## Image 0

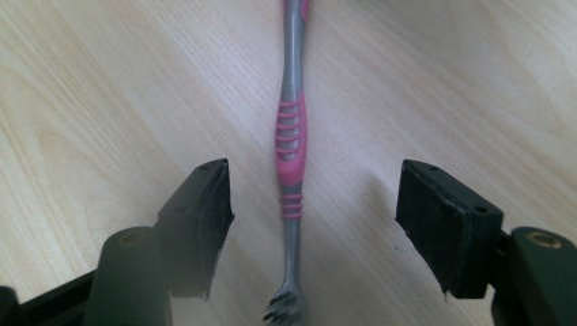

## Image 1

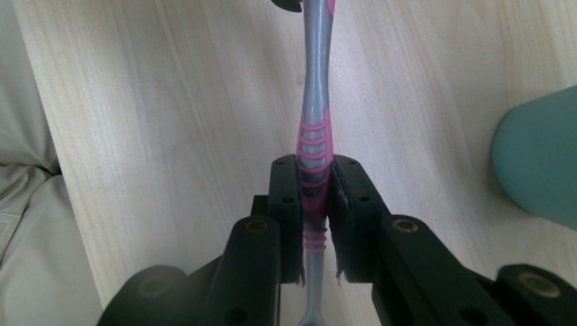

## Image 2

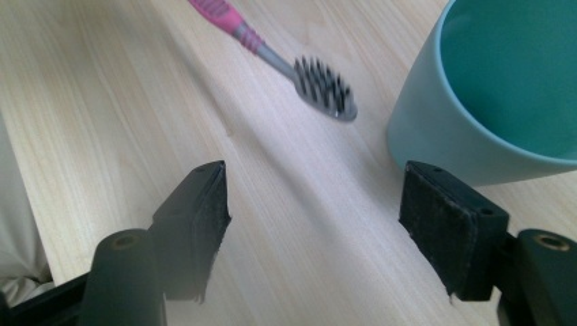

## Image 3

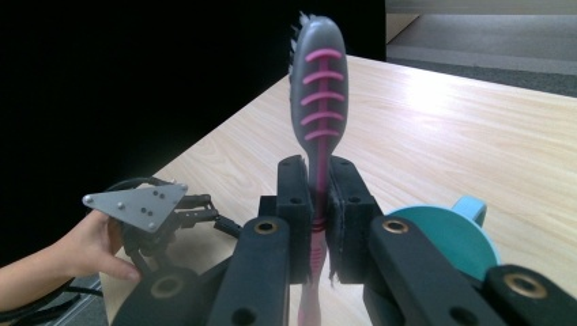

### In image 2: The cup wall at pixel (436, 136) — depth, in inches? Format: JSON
{"answer_in": 5.2}

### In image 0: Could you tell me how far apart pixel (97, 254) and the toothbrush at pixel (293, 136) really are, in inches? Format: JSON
{"answer_in": 3.6}

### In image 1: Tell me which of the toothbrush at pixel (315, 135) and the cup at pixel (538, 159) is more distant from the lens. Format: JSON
{"answer": "cup"}

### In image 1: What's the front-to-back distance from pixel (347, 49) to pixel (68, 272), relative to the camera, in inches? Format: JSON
{"answer_in": 3.7}

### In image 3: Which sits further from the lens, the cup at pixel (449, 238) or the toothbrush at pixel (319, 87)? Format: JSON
{"answer": "cup"}

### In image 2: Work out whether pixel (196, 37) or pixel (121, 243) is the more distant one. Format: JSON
{"answer": "pixel (196, 37)"}

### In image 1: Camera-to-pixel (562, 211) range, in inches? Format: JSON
{"answer_in": 5.1}

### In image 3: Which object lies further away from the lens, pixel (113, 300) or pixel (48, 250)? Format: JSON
{"answer": "pixel (113, 300)"}

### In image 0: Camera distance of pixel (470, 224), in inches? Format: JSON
{"answer_in": 2.6}

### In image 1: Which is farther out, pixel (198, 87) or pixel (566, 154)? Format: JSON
{"answer": "pixel (198, 87)"}

